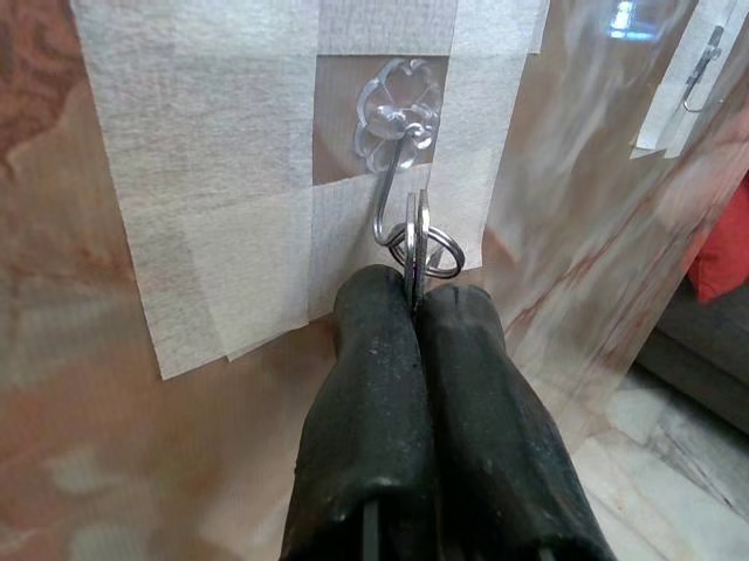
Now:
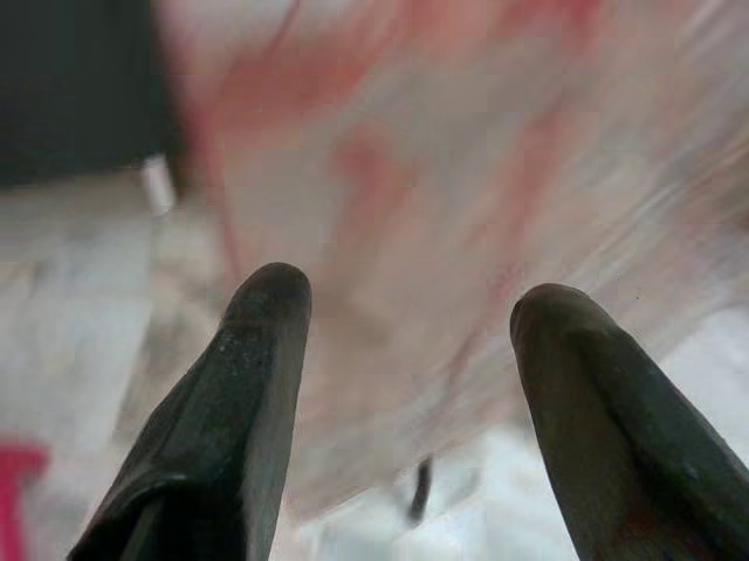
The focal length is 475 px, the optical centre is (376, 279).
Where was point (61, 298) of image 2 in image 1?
out of view
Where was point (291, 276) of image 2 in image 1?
on the gripper
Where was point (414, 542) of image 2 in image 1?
out of view
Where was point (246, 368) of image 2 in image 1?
on the gripper
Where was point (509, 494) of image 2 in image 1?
out of view
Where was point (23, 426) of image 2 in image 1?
out of view
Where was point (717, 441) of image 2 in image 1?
on the gripper
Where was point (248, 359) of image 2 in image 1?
on the gripper
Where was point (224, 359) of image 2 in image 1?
on the gripper
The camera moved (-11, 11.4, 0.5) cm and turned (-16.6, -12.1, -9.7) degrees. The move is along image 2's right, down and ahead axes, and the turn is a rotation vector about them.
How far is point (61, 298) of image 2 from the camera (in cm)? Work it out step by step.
Same point in image 1: out of view, so can't triangulate
Estimated depth ≈ 90.1 cm
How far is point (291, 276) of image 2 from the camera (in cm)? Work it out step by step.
Same point in image 1: it moves with the camera, so can't triangulate
Estimated depth ≈ 9.5 cm
